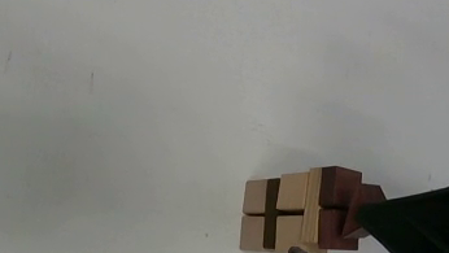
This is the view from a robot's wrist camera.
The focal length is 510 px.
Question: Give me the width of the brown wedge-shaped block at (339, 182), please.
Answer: 30 millimeters

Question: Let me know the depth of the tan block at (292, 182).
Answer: 410 millimeters

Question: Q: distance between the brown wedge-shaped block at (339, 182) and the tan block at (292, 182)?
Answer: 42 millimeters

